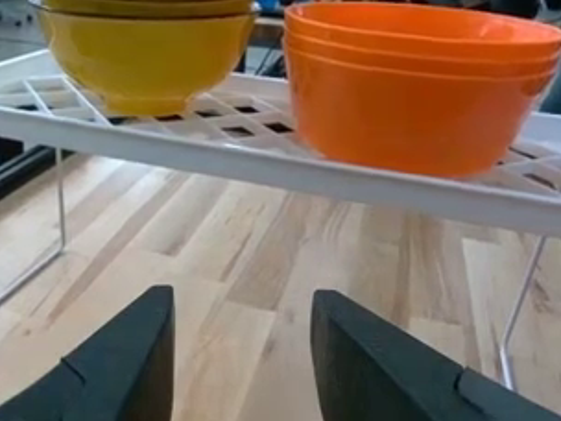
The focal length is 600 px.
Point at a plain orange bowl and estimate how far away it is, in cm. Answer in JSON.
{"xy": [386, 119], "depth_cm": 23.9}
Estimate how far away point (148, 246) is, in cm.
49.2
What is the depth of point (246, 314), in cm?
41.3
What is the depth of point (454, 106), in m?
0.229
